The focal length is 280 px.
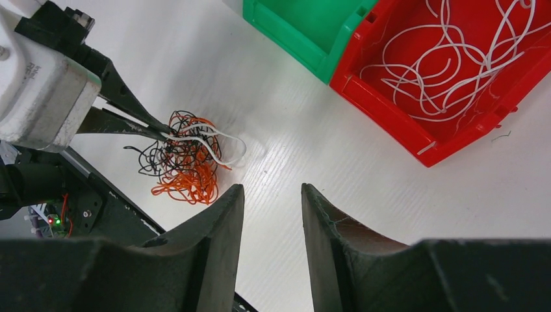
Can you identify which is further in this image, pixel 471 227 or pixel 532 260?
pixel 471 227

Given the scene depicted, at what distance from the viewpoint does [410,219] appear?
283 millimetres

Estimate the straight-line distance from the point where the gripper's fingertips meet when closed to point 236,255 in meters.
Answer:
0.044

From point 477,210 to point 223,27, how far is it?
0.338 metres

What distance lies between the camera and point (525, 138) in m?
0.248

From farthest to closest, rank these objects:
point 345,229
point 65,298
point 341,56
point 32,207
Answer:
point 32,207
point 341,56
point 345,229
point 65,298

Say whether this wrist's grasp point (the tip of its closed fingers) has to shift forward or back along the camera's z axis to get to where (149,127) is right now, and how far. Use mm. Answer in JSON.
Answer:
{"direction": "forward", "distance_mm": 102}

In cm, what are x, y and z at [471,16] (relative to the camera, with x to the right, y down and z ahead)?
(18.1, -12.8, 25.4)

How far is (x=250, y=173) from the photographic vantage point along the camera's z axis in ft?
1.112

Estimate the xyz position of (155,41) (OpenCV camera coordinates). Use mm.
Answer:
(-160, -156, 377)

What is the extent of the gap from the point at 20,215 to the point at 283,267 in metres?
0.474

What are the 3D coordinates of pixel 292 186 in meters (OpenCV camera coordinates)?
(0.021, 0.034, 0.322)

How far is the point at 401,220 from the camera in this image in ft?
0.936

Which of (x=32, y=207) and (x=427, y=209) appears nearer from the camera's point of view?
(x=427, y=209)

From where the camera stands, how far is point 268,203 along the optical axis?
0.333 m

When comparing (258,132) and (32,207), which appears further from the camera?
(32,207)

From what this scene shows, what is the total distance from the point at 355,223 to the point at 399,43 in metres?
0.247

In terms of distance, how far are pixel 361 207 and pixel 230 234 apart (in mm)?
225

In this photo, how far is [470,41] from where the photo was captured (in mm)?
256

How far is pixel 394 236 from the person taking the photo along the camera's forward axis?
11.35 inches

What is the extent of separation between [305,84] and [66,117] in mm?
236

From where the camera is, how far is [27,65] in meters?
0.109

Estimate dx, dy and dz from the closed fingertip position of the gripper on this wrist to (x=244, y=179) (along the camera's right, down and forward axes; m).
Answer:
(-0.034, 0.010, 0.192)

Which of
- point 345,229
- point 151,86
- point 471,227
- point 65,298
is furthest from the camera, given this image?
point 151,86

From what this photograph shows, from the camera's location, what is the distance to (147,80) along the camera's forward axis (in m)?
0.385

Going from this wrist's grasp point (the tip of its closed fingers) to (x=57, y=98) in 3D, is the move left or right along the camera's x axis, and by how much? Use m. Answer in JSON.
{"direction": "left", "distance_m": 0.090}
